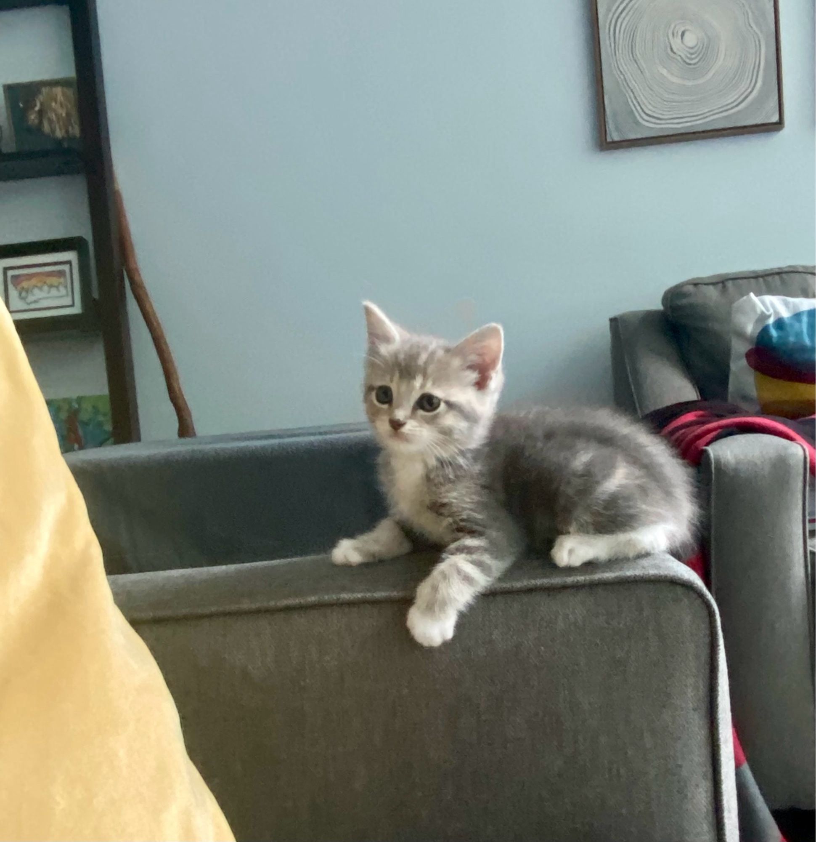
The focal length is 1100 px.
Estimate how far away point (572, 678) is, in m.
0.569
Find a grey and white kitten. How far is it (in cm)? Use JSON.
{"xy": [500, 474], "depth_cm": 71.6}
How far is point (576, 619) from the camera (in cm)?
56.9
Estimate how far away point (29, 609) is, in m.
0.498
